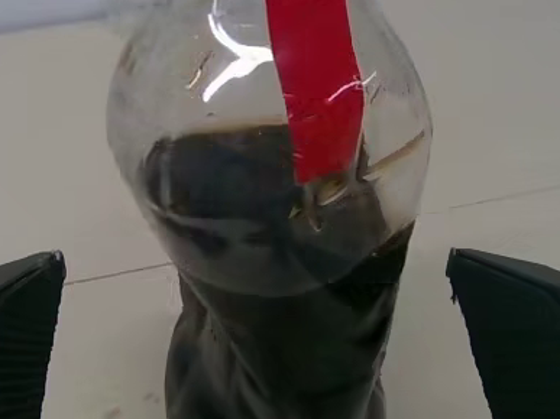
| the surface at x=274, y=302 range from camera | 0.10 m. |
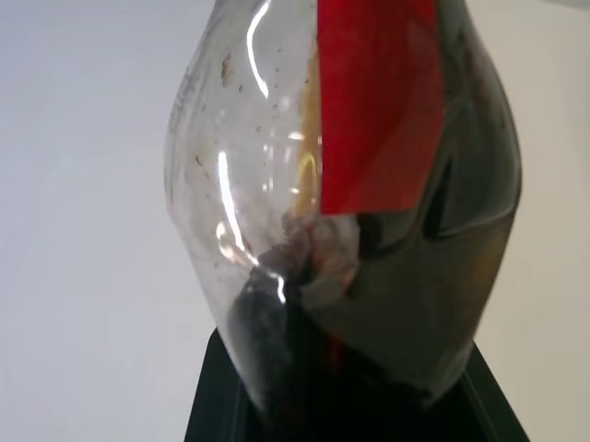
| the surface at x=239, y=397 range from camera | 0.06 m. |
